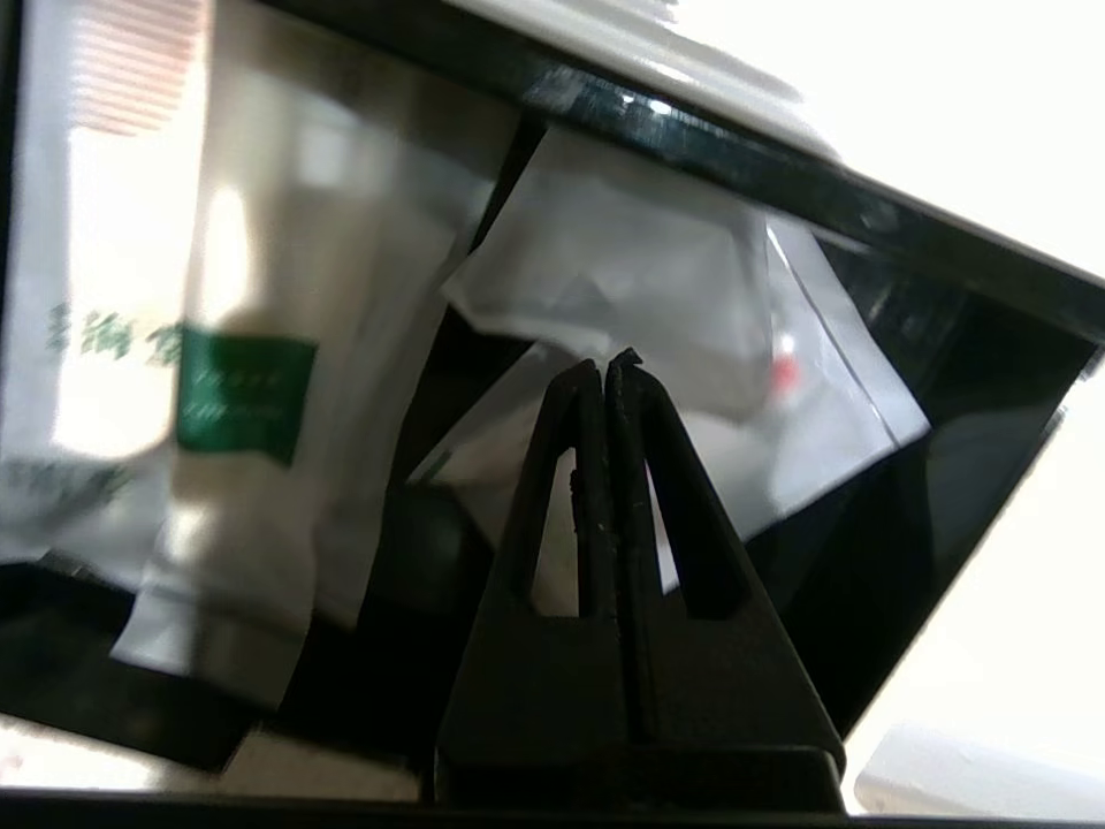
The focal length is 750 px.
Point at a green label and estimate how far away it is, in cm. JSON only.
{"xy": [244, 395], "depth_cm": 15.0}
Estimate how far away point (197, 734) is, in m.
0.160
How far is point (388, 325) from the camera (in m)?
0.152
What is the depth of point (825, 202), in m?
0.107
